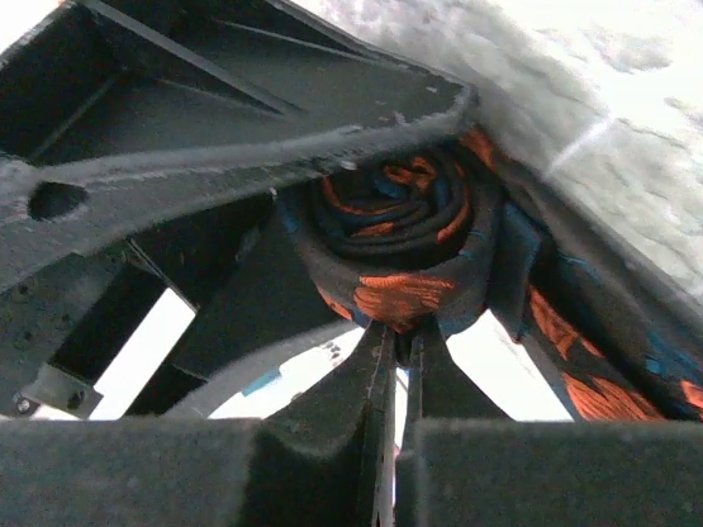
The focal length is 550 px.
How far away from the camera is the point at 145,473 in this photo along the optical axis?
33mm

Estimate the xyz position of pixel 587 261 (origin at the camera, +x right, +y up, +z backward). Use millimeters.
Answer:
(49, 0, -108)

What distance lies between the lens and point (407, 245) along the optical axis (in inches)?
4.90

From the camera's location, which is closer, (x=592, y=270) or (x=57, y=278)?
(x=592, y=270)

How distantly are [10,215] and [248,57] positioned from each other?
5.7 cm

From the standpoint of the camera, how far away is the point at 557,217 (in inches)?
4.48

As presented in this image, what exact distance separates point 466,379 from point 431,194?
0.173 feet

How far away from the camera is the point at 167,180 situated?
0.349 feet

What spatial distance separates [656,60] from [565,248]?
0.155 ft

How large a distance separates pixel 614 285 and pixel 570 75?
41 mm

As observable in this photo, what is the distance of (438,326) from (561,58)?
0.07 m

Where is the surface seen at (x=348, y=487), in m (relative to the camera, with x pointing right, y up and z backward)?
(0.000, -0.020, -0.050)

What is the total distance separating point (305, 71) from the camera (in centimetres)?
12.1

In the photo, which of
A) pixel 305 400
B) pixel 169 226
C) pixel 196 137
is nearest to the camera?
pixel 305 400

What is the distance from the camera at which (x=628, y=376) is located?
0.367 ft

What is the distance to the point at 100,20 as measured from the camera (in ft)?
0.39

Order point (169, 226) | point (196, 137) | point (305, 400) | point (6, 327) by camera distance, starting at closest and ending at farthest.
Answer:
point (305, 400) < point (196, 137) < point (6, 327) < point (169, 226)

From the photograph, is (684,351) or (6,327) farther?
(6,327)

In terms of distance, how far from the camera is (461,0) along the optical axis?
113mm

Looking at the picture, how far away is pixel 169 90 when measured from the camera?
12.5 centimetres

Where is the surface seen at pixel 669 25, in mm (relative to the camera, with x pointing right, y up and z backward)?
(43, 33, -69)

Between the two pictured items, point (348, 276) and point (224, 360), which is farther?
point (224, 360)

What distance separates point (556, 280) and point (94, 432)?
0.11m
